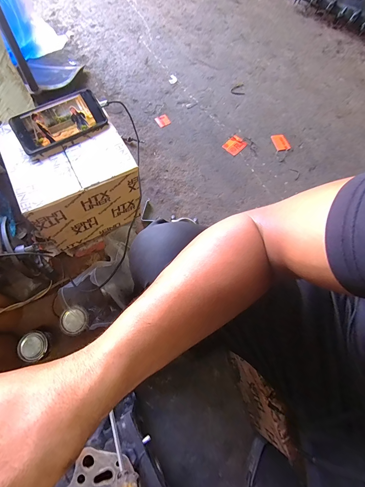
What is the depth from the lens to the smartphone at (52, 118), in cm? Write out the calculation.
Edges: (18, 141), (101, 106)
True size parallel to the image plane ≈ 17.5 cm
Apparent size = √((101 − 18)² + (141 − 106)²) = 90 px
Focal length ≈ 250 px
Depth = focal length × true size / apparent size = 250 × 17.5 / 90 = 48.6 cm
